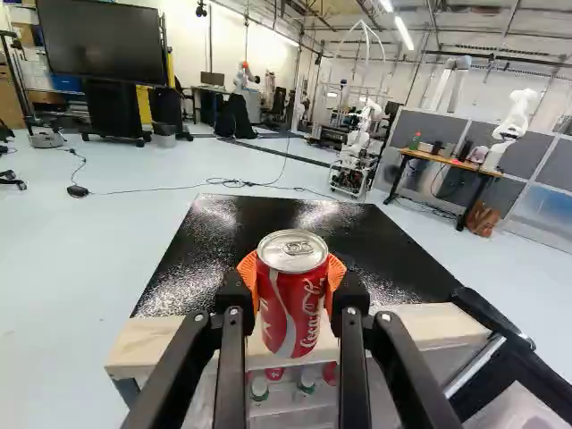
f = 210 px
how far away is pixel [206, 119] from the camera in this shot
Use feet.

21.6

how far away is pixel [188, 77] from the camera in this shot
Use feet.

19.4

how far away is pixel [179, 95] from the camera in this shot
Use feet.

12.6

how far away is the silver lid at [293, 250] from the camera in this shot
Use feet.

0.6

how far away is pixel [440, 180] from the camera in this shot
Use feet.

10.1

